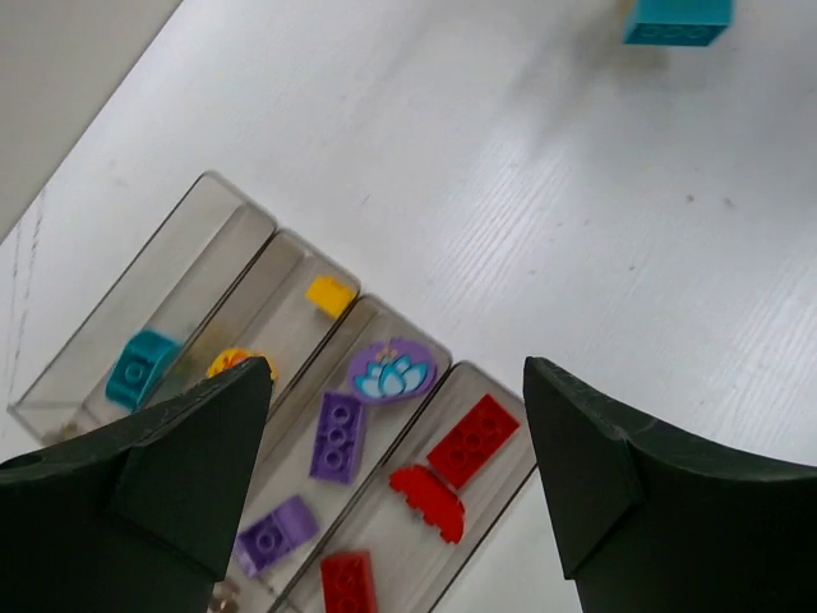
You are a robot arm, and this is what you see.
<question>Which side of the red lego at (487, 427) is the teal lego at (656, 22) on in the image, left or right? Format: JSON</question>
<answer>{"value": "right"}</answer>
<question>Is the width of the red lego at (487, 427) shorter than 2 cm? Format: JSON</question>
<answer>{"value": false}</answer>
<question>Should the red lego at (487, 427) go down or up in the frame in order to reach the teal lego at (656, 22)? Format: JSON</question>
<answer>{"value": "up"}</answer>
